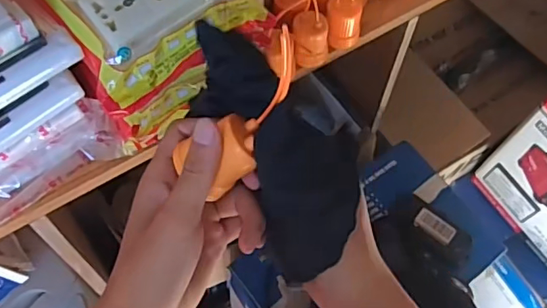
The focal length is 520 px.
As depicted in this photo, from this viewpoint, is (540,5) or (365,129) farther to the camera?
(540,5)

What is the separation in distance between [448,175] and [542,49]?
422 mm

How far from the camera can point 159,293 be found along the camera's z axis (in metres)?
0.300

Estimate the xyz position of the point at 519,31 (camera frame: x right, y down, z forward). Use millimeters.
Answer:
(509, -254, 1066)

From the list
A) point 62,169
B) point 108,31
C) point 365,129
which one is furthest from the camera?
point 365,129

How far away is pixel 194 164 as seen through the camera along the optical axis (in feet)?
0.984

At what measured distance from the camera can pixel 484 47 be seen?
1040mm

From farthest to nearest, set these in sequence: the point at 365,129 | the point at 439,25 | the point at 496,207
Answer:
1. the point at 439,25
2. the point at 496,207
3. the point at 365,129

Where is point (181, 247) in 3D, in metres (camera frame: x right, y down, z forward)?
(-0.053, 0.054, 0.298)

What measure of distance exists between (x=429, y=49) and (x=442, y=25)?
51mm

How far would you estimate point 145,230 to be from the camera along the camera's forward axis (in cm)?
30.3

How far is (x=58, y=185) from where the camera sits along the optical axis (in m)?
0.487

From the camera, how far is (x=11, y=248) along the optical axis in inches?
25.27

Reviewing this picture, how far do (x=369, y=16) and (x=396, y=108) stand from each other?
24.8cm

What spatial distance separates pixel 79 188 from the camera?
1.634 ft

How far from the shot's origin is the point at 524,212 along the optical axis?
82.4cm

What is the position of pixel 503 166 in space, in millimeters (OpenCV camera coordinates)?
(362, 20, 810)

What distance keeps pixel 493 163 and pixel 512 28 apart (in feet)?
1.259

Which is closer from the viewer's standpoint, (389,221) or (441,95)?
(389,221)

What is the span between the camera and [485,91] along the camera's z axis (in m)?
0.965

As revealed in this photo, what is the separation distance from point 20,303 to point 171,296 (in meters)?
0.460

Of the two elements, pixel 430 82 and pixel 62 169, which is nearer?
pixel 62 169

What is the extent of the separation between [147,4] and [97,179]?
0.636 ft
